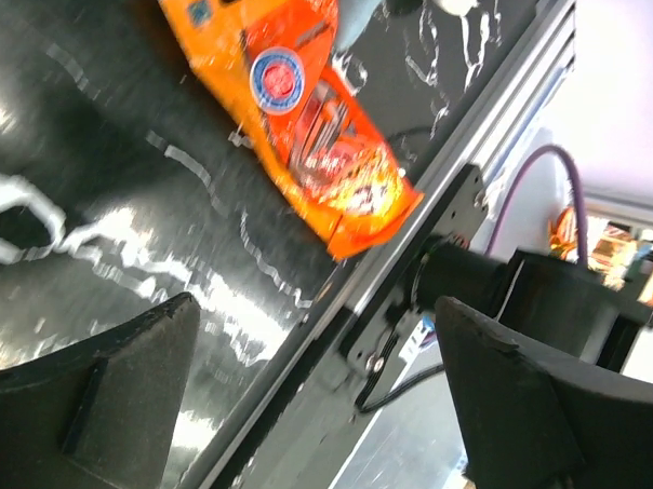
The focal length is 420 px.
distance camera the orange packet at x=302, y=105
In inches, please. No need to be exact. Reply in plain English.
Its depth is about 7 in.
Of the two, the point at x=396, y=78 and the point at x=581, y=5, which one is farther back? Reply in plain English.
The point at x=581, y=5 is more distant.
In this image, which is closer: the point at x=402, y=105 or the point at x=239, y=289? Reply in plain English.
It looks like the point at x=239, y=289 is nearer.
